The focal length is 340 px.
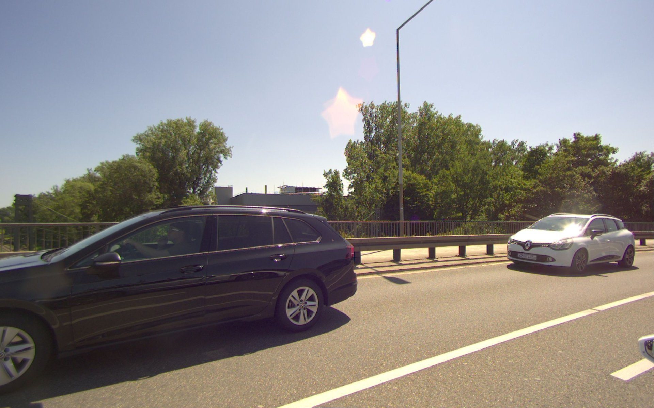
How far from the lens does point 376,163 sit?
4655 centimetres

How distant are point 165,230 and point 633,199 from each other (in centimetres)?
3692

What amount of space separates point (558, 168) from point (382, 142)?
40.5 m

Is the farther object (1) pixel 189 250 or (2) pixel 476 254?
(2) pixel 476 254

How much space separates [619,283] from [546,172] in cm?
2421

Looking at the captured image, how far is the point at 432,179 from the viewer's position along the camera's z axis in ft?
148

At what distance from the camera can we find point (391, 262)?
28.0 ft

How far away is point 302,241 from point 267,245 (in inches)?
20.6

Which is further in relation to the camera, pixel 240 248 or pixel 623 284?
pixel 623 284

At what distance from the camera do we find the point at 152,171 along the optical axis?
240ft

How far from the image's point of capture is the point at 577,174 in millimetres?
28418

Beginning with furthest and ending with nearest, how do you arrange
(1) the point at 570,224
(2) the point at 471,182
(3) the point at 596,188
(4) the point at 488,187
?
(2) the point at 471,182 → (4) the point at 488,187 → (3) the point at 596,188 → (1) the point at 570,224

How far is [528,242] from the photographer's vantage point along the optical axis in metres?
9.00

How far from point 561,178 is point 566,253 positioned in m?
22.8

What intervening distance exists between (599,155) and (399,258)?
33275mm

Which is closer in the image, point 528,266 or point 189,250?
point 189,250

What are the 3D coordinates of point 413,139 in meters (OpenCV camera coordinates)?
(15.38, -11.86, 61.88)

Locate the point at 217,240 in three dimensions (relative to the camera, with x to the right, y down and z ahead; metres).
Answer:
(-1.30, 0.38, 3.90)

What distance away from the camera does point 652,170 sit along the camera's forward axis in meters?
24.6

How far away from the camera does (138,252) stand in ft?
10.5

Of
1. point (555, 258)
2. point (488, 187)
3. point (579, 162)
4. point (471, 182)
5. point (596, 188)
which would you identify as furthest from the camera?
point (471, 182)

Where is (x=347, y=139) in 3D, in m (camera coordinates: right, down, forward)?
(4.00, -14.55, 75.54)

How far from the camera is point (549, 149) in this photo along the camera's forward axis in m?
33.4
